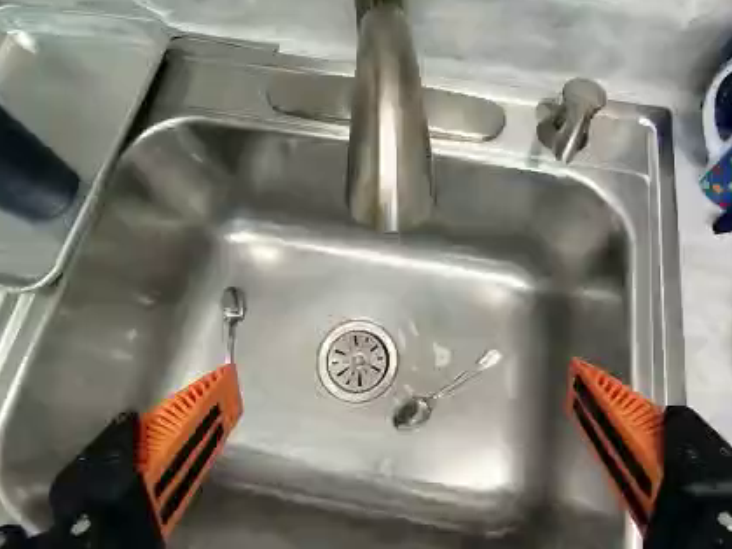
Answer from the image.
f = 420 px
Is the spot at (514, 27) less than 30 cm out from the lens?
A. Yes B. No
B.
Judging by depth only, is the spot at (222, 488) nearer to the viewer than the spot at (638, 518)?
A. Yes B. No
B.
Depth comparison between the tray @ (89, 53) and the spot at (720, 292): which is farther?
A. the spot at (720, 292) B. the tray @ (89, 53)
B.
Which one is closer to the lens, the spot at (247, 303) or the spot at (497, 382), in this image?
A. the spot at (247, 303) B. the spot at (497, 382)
B.
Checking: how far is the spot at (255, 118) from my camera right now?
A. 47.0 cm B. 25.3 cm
A.
